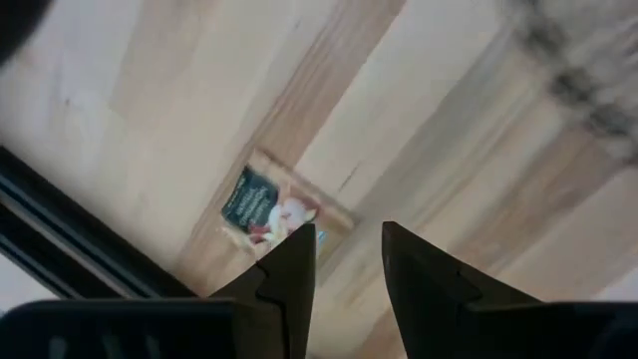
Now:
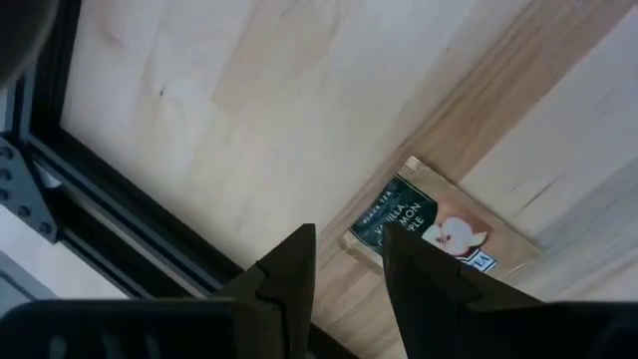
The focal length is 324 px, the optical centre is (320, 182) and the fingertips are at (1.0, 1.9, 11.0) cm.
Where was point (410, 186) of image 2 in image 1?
[258, 173]
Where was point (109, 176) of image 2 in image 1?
[22, 173]
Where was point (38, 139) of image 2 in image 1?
out of view
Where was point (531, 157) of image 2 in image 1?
[340, 146]
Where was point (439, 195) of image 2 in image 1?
[279, 180]
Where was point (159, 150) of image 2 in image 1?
[69, 150]
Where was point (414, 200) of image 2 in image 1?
[262, 184]
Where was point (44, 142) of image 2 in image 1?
out of view
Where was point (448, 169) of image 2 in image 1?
[284, 158]
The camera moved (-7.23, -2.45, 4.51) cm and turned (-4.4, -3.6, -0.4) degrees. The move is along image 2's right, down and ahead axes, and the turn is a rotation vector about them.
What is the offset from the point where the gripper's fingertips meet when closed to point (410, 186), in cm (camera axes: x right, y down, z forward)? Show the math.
Match in image 1: (258, 173)
Lens distortion: small
With the camera's turn undone = (258, 173) rotated by (4.4, 3.6, 0.4) degrees = (279, 148)
Shift in x = 279 - 410 = -131 px
Pixels from centre = 279 - 320 = -41 px
Depth = (focal length · move right - pixels from centre · move ahead) / shift = (324 · (-7.23) - (-41) · 4.51) / (-131) = (-2342.52 - (-184.91)) / (-131) = -2157.61 / (-131) = 16.5 cm
Right of the camera = (x - centre x) · depth / focal length = (410 - 320) · 16.5 / 324 = 4.6 cm
Down from the camera = (y - centre y) · depth / focal length = (186 - 182) · 16.5 / 324 = 0.2 cm
Offset = (right, down, depth) - fingertips = (4.6, 0.2, 16.5) - (1.0, 1.9, 11.0) = (3.6, -1.7, 5.5) cm
Between the fingers? no
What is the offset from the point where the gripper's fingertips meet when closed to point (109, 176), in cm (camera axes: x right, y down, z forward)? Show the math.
Match in image 1: (22, 173)
Lens distortion: small
With the camera's turn undone = (22, 173) rotated by (4.4, 3.6, 0.4) degrees = (56, 147)
Shift in x = 56 - 109 = -53 px
Pixels from centre = 56 - 320 = -264 px
Depth = (focal length · move right - pixels from centre · move ahead) / shift = (324 · (-7.23) - (-264) · 4.51) / (-53) = (-2342.52 - (-1190.64)) / (-53) = -1151.88 / (-53) = 21.7 cm
Right of the camera ≈ -14.3 cm
Down from the camera ≈ -0.5 cm
Offset = (right, down, depth) - fingertips = (-14.3, -0.5, 21.7) - (1.0, 1.9, 11.0) = (-15.3, -2.4, 10.7) cm
Between the fingers? no
